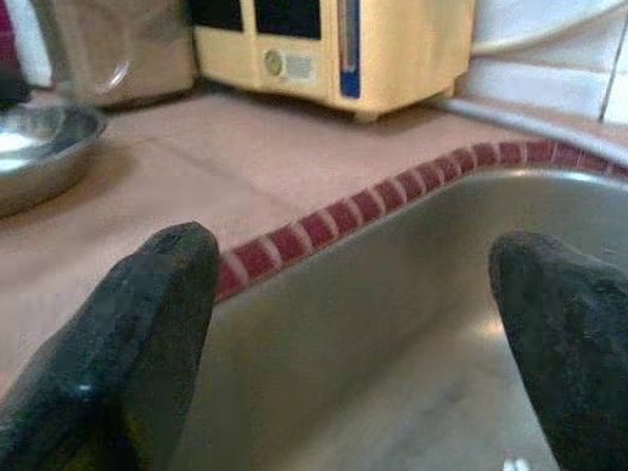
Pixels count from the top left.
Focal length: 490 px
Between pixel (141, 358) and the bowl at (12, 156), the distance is 34.6 centimetres.
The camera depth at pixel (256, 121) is 40.7 centimetres.
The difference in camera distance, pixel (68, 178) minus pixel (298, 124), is -10.9 centimetres.
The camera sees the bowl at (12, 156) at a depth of 34.4 centimetres.
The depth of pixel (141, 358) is 6.3 centimetres.
